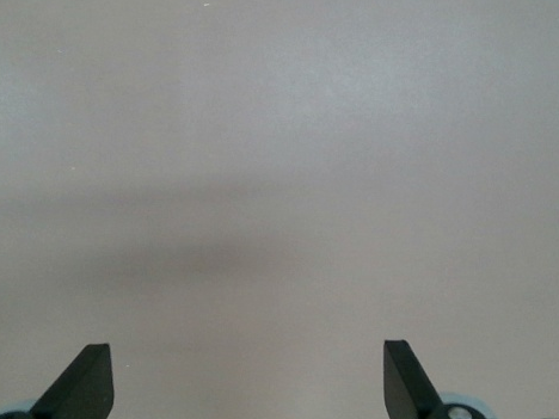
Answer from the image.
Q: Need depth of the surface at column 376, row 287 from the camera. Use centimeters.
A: approx. 65.3 centimeters
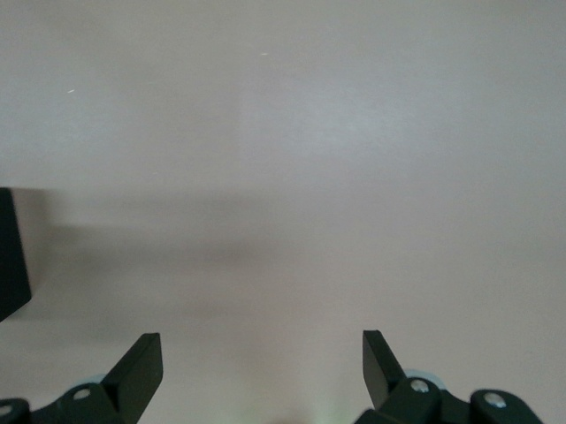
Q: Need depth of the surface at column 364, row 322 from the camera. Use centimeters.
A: approx. 66.2 centimeters
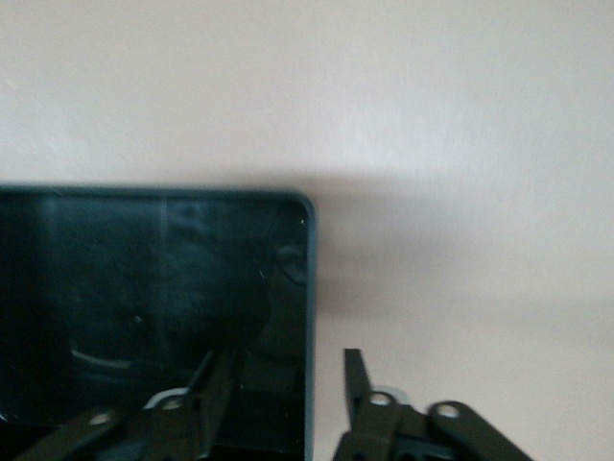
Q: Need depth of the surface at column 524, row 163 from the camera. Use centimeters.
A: approx. 26.4 centimeters
